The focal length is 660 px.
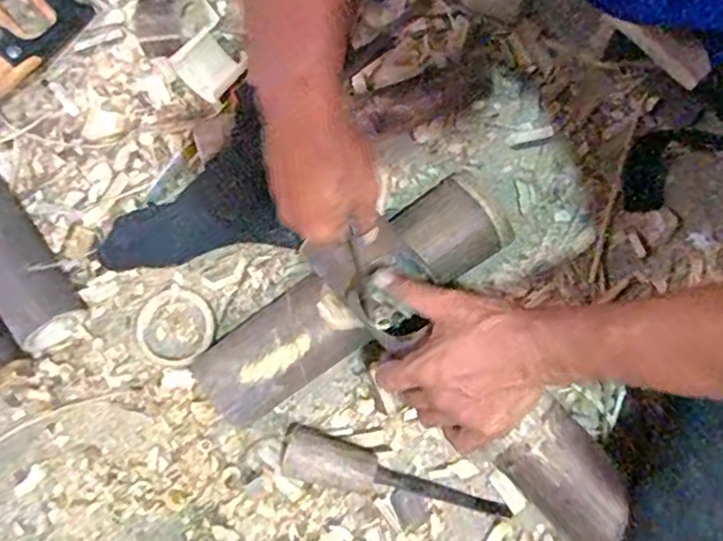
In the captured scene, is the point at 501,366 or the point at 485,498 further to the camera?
the point at 485,498

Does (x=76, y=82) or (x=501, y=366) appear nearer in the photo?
(x=501, y=366)

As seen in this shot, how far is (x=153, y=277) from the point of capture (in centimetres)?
64.1

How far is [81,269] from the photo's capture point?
0.639 metres

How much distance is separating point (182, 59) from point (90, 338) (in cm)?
28.4

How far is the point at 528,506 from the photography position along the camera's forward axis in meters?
0.591

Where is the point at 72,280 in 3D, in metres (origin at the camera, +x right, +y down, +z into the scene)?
(-0.280, 0.010, 0.636)

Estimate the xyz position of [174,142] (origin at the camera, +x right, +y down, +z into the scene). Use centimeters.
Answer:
(-18.9, -12.9, 66.4)

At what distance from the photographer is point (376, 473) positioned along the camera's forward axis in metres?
0.578

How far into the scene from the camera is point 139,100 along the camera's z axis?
0.664 m

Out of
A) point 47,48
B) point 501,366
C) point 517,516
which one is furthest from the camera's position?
point 47,48

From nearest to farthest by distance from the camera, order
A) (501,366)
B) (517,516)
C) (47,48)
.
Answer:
(501,366) < (517,516) < (47,48)

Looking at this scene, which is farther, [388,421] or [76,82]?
[76,82]

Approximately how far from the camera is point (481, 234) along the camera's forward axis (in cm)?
59.5

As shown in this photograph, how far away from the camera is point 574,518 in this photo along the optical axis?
1.907 feet

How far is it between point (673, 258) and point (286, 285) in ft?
1.199

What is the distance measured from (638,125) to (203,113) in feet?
1.415

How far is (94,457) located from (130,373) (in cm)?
8.4

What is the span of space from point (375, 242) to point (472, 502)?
0.257 m

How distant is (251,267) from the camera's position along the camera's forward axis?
2.077ft

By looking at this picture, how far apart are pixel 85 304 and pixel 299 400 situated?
22.9 cm

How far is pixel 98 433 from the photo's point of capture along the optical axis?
2.027 ft

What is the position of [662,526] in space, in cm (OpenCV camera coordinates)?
(22.3, 19.0, 48.6)
